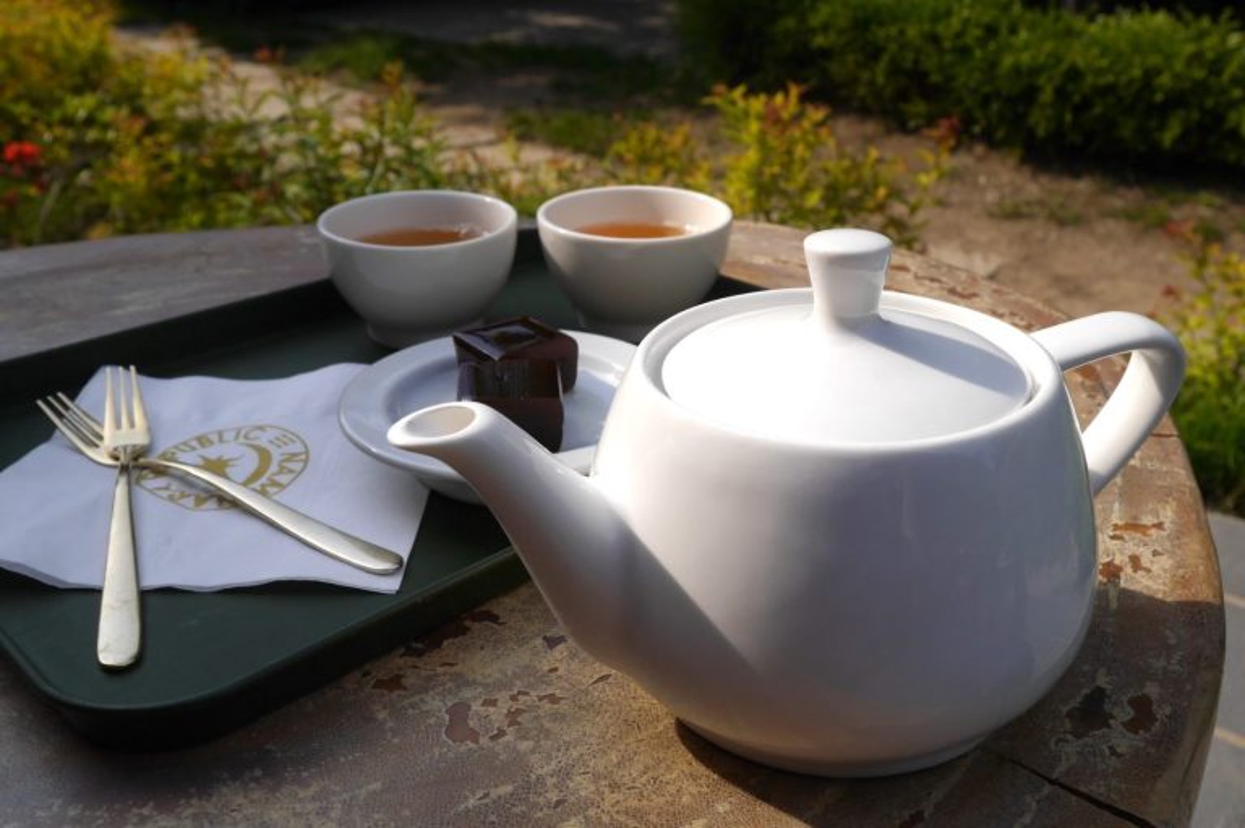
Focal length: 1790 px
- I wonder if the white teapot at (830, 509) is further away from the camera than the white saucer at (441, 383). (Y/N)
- N
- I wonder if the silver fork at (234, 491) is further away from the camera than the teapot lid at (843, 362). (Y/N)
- Y
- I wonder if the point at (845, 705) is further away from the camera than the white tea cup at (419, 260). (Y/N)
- N
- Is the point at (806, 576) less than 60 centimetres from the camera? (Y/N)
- Y
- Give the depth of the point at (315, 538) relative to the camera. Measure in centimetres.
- 59.8 centimetres
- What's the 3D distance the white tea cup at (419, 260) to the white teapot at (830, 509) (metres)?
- 0.327 metres
